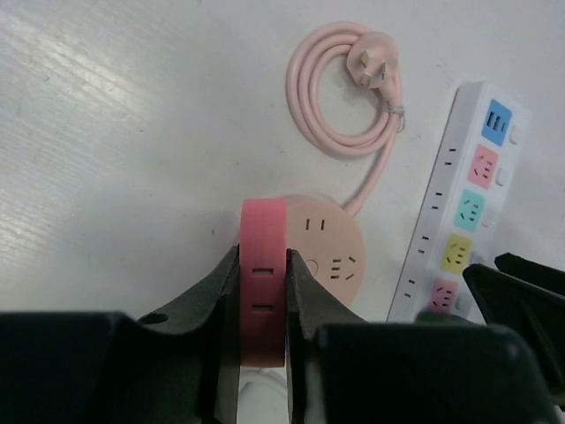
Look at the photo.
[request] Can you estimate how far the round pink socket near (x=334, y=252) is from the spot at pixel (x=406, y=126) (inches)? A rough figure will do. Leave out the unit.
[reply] 5
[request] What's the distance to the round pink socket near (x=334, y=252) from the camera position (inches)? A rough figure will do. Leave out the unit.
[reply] 10
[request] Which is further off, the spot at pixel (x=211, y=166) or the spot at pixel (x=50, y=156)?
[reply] spot at pixel (x=211, y=166)
